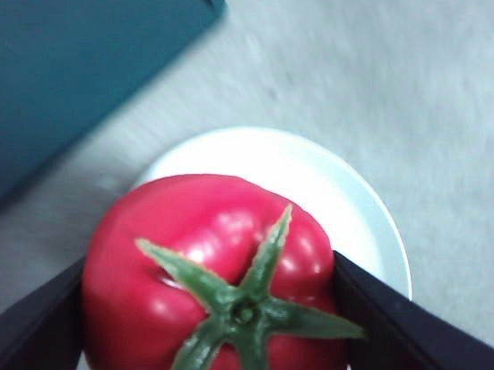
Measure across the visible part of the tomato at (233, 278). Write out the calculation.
Actual size ≈ 6.2 cm
Edges: (82, 278), (330, 278)
Size in the image = 330 - 82 = 248 px
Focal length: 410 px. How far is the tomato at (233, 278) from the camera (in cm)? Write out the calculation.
Depth = focal length × actual size / size in the image = 410 × 6.2 / 248 = 10.2 cm
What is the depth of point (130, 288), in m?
0.088
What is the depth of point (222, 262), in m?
0.089
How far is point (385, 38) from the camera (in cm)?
38.2
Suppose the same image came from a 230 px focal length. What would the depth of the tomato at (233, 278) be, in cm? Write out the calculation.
Depth = focal length × actual size / size in the image = 230 × 6.2 / 248 = 5.8 cm
